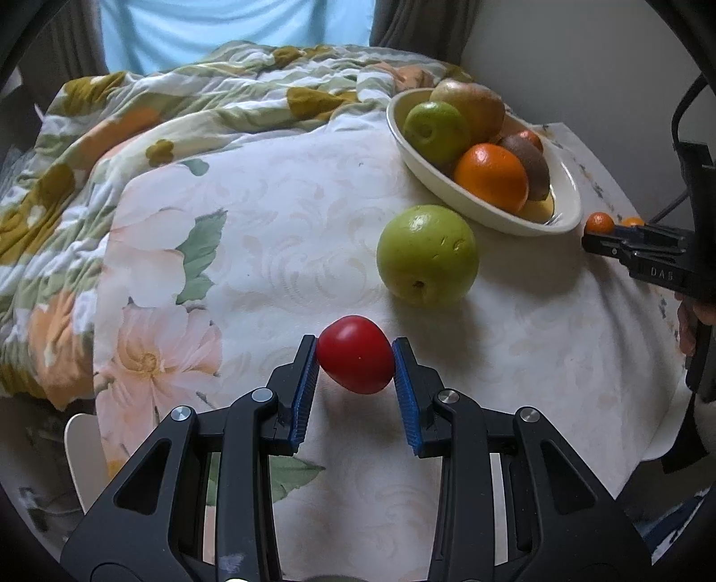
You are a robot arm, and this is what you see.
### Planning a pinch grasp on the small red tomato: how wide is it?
I'd say 3.4 centimetres.

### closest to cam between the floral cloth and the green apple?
The green apple, it seems.

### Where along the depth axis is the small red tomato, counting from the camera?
Close to 10.2 centimetres.

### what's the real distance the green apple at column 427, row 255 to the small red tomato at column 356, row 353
My estimate is 5.2 centimetres.

